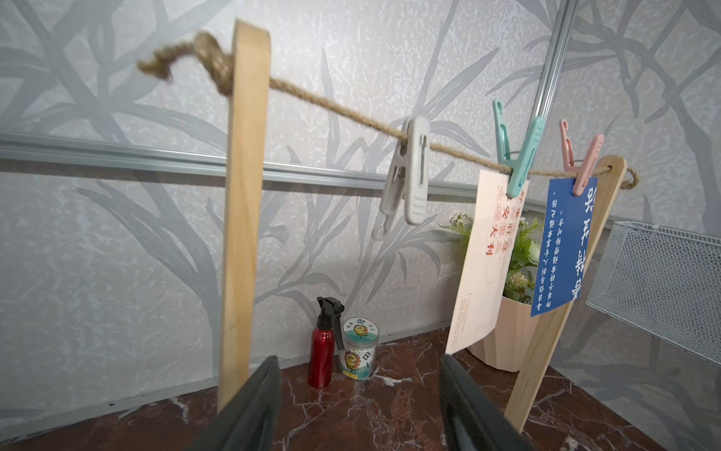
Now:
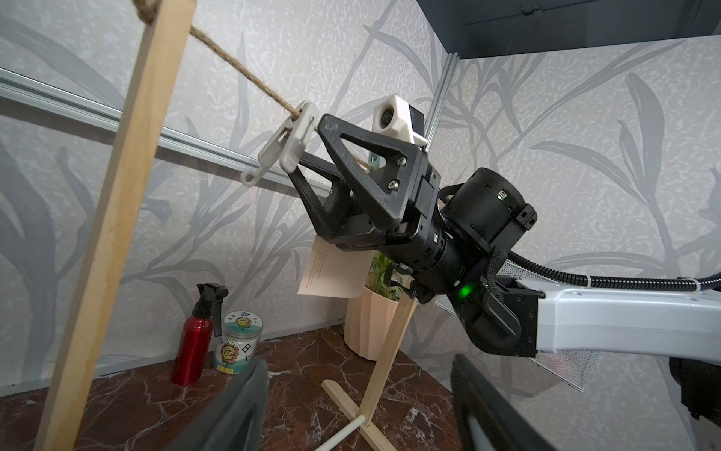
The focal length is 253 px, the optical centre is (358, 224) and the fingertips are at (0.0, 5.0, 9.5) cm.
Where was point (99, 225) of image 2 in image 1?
[222, 323]
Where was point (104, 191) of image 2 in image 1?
[222, 288]
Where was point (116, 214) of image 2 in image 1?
[233, 312]
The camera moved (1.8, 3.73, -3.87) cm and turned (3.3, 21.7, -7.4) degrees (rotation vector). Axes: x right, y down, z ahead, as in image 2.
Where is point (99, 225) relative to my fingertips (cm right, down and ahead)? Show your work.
Same point in image 1: (222, 323)
Lens distortion: small
Without the rotation = (222, 323) rotated by (-3.3, -21.7, 7.4) degrees = (28, 349)
Shift in y = 349 - 225 = 124 px
Pixels from centre = 349 - 224 = 125 px
Depth = (focal length * move down - pixels from centre * move ahead) / shift = (253 * 3.73 - 125 * (-3.87)) / 124 = (943.69 - (-483.75)) / 124 = 1427.44 / 124 = 11.5 cm
Right of the camera = (x - centre x) * depth / focal length = (99 - 358) * 11.5 / 253 = -11.8 cm
Down from the camera = (y - centre y) * depth / focal length = (225 - 224) * 11.5 / 253 = 0.0 cm
From the fingertips = (right, down, depth) - fingertips = (-11.8, 0.0, 11.5) - (0.0, 5.0, 9.5) = (-11.8, -5.0, 2.0) cm
Would closing now pinch that exact spot? no
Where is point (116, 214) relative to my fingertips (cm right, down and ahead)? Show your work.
Same point in image 1: (233, 312)
Lens distortion: small
Without the rotation = (233, 312) rotated by (-3.3, -21.7, 7.4) degrees = (53, 333)
Shift in y = 333 - 214 = 119 px
Pixels from centre = 333 - 224 = 109 px
Depth = (focal length * move down - pixels from centre * move ahead) / shift = (253 * 3.73 - 109 * (-3.87)) / 119 = (943.69 - (-421.83)) / 119 = 1365.52 / 119 = 11.5 cm
Right of the camera = (x - centre x) * depth / focal length = (116 - 358) * 11.5 / 253 = -11.0 cm
Down from the camera = (y - centre y) * depth / focal length = (214 - 224) * 11.5 / 253 = -0.5 cm
From the fingertips = (right, down, depth) - fingertips = (-11.0, -0.5, 11.5) - (0.0, 5.0, 9.5) = (-11.0, -5.5, 2.0) cm
Would closing now pinch that exact spot? no
